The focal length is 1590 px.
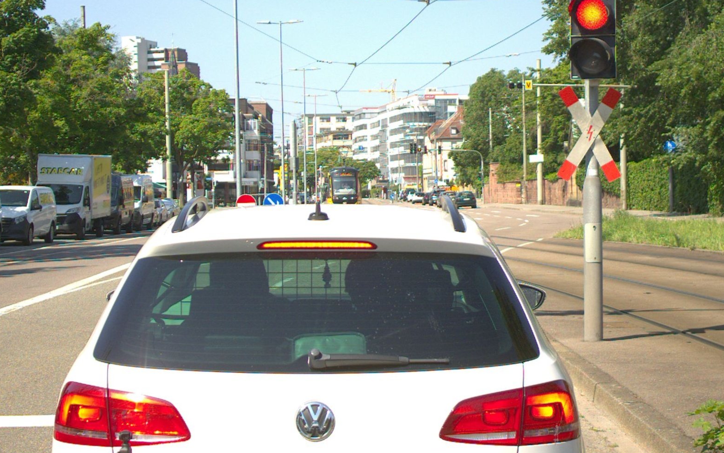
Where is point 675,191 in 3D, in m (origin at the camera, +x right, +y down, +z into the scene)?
(14.13, -1.56, 71.42)

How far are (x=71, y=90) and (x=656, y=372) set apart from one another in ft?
177

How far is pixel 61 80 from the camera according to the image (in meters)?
62.9

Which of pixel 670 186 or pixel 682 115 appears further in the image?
pixel 670 186

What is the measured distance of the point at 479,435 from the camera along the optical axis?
4458 millimetres

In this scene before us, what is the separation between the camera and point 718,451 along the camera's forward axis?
312 inches

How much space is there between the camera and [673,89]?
182 feet

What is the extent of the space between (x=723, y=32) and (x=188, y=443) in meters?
50.2

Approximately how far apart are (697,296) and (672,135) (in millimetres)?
41176

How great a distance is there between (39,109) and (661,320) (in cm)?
4214

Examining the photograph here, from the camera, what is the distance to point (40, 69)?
56211 millimetres

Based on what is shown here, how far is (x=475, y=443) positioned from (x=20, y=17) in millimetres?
53545

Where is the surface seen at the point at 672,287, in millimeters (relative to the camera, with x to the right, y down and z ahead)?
(4228, 820, 21604)

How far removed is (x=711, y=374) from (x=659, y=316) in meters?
5.19

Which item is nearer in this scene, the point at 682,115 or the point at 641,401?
the point at 641,401

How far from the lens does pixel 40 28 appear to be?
54.7m

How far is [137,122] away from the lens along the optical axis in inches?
2945

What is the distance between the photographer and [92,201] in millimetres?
57832

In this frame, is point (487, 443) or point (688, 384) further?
point (688, 384)

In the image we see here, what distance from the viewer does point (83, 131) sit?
64.5 meters

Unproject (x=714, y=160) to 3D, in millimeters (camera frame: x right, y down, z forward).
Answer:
(12604, -2347, 56572)

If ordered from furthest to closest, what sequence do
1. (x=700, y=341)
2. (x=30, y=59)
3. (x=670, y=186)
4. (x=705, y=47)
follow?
1. (x=670, y=186)
2. (x=30, y=59)
3. (x=705, y=47)
4. (x=700, y=341)

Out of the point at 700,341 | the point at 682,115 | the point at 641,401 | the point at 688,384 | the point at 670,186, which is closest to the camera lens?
the point at 641,401
